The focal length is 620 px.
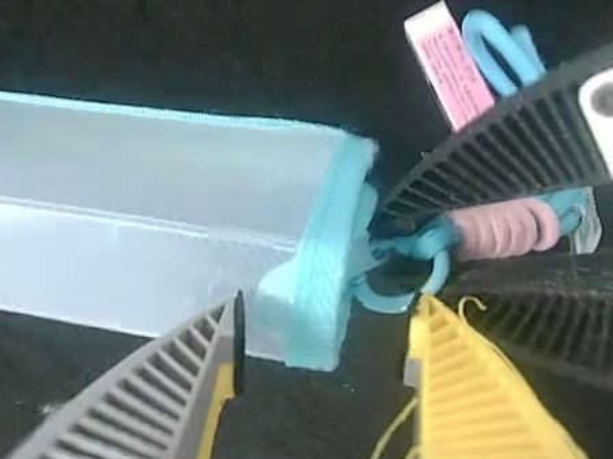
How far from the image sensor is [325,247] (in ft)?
0.508

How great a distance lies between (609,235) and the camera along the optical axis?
224 millimetres

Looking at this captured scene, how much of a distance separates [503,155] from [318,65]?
12.1 cm

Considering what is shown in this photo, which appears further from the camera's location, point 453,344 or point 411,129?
point 411,129

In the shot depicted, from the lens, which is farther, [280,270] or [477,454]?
[280,270]

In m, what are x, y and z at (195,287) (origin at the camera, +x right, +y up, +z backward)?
(-0.027, -0.014, -0.150)

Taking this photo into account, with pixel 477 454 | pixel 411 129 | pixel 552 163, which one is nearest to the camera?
pixel 477 454

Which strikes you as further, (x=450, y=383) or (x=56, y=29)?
(x=56, y=29)

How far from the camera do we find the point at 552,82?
0.123 metres

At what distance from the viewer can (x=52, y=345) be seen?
26.7 cm

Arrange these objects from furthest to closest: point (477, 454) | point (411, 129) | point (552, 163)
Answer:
point (411, 129)
point (552, 163)
point (477, 454)

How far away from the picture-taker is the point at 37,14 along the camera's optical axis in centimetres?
26.5

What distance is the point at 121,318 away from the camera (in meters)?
0.160

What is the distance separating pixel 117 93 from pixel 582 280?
199 millimetres

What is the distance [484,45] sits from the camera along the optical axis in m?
0.221

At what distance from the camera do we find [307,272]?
0.505ft

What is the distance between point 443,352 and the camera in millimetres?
115

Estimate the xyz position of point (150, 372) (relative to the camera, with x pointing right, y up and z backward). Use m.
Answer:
(-0.025, -0.023, -0.101)

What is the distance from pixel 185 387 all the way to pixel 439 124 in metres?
0.166

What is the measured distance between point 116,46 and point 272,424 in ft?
0.552

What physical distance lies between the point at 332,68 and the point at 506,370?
161mm

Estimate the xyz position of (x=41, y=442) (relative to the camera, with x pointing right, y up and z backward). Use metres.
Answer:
(-0.036, -0.028, -0.084)

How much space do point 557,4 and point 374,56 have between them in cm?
6.8
